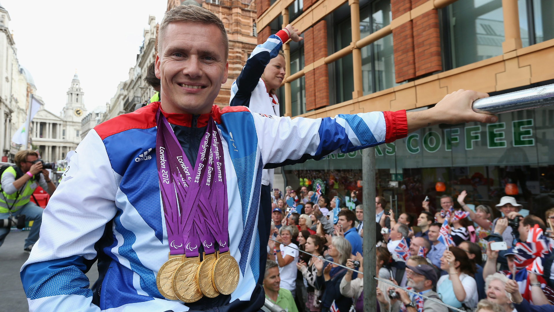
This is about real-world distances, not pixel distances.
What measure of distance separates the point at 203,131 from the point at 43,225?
60cm

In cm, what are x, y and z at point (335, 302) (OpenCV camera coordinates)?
(60, 150, 346)

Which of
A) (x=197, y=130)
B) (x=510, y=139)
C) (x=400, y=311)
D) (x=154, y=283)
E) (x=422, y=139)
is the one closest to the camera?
(x=154, y=283)

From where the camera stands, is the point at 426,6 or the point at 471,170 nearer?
the point at 471,170

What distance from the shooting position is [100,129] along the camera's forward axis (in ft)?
3.76

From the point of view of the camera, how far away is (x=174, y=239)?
1101 millimetres

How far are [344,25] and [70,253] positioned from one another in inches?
416

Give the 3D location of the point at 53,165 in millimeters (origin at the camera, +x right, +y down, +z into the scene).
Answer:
(-3826, 170, 5773)

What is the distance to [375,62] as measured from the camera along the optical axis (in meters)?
8.89

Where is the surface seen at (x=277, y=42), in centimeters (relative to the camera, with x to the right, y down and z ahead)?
(0, -71, 212)

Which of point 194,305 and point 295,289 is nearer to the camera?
point 194,305

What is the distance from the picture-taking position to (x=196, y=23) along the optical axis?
124 cm

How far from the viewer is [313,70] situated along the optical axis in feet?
36.1

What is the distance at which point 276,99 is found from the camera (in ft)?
8.70

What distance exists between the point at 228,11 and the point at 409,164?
18.6 meters

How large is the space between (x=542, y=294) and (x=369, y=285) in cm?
172

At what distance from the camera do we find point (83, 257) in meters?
1.08

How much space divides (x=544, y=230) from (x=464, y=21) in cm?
493

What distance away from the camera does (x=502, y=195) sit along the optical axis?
5414 mm

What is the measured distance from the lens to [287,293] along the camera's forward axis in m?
4.05

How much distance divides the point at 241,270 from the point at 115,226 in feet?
1.51

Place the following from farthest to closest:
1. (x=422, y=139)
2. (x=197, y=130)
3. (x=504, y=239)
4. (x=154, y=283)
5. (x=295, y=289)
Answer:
1. (x=422, y=139)
2. (x=295, y=289)
3. (x=504, y=239)
4. (x=197, y=130)
5. (x=154, y=283)

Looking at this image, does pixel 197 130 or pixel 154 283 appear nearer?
pixel 154 283
